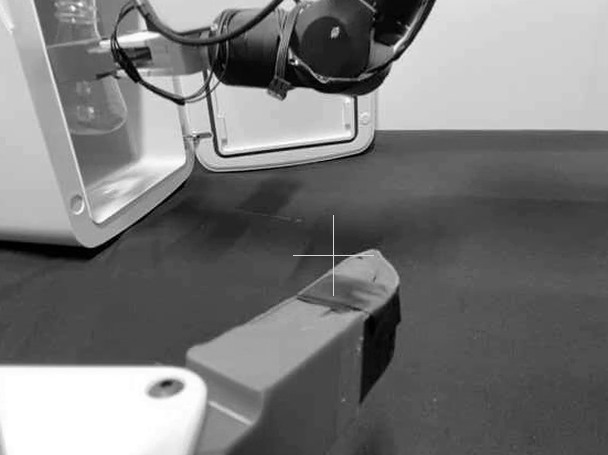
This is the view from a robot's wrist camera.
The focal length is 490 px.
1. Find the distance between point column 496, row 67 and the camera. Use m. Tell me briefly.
Point column 496, row 67 sits about 0.712 m away.
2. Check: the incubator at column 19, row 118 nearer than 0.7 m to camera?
Yes.
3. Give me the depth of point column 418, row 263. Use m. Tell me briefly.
0.416 m from the camera.
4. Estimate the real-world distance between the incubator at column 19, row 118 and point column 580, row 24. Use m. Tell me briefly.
Best guess: 0.681 m.
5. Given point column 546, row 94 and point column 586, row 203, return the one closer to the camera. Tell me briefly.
The closer one is point column 586, row 203.
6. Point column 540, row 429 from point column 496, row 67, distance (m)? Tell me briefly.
About 0.582 m.
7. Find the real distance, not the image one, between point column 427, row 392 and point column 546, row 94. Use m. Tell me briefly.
It's about 0.581 m.
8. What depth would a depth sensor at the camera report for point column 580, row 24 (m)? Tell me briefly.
0.666 m, roughly.
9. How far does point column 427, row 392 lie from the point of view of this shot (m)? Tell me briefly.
I'd estimate 0.288 m.
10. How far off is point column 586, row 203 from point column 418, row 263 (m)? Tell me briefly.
Close to 0.212 m.
